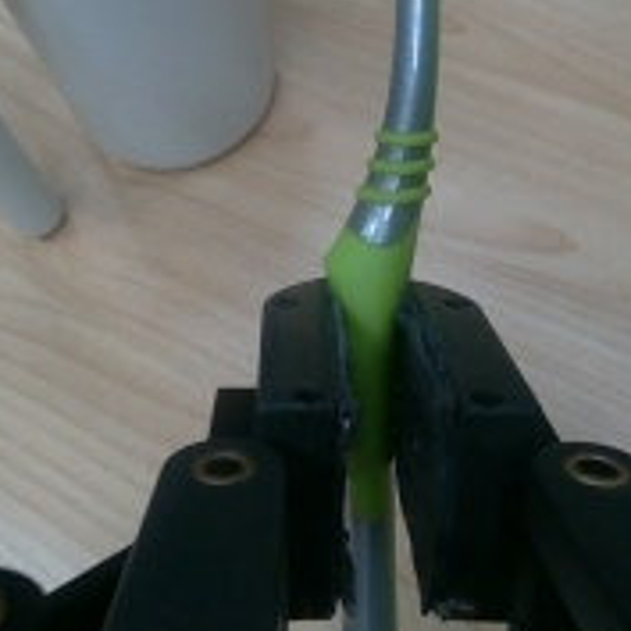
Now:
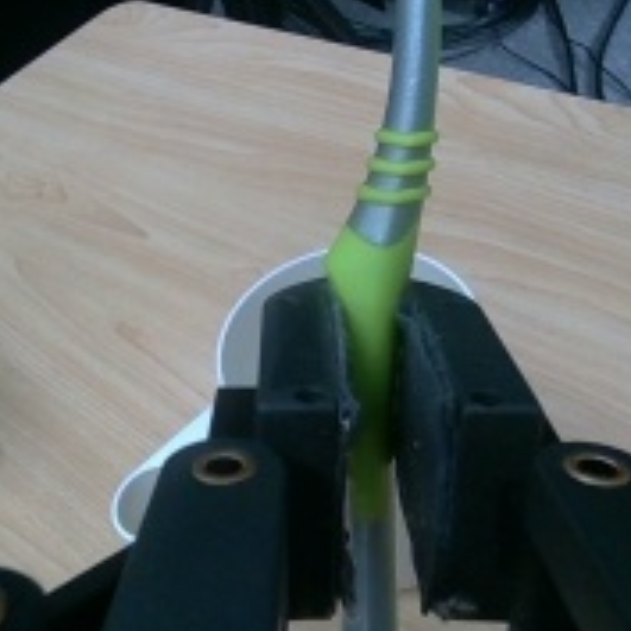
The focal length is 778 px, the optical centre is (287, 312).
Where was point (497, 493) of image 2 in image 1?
on the gripper
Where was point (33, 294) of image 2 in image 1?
out of view
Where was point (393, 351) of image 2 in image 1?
moved
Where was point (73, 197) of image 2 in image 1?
out of view
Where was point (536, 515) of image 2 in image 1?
on the gripper
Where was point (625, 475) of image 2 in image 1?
on the gripper
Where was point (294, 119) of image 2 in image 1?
out of view
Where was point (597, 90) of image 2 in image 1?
out of view
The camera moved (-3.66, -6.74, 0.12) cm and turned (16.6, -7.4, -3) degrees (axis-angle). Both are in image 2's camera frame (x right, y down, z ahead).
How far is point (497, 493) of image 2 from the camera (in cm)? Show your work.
Match in image 1: it moves with the camera, so can't triangulate
Estimated depth ~ 7.7 cm
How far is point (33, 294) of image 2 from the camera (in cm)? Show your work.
Match in image 1: out of view, so can't triangulate
Estimated depth ~ 41.2 cm
